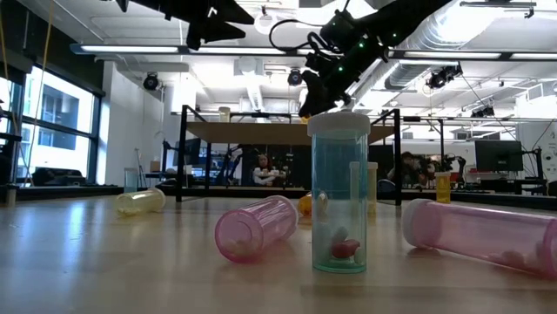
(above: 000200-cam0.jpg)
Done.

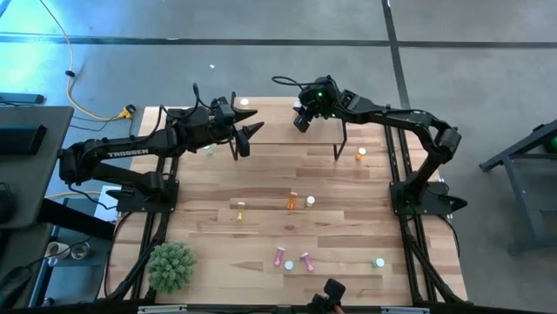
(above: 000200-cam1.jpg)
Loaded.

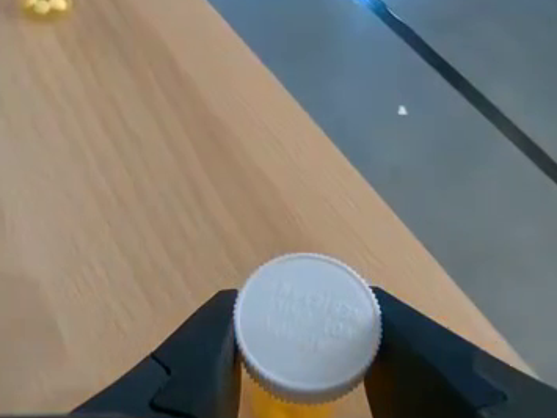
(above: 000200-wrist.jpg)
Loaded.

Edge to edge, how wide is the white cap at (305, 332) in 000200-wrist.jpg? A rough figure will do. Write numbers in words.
twenty-six millimetres
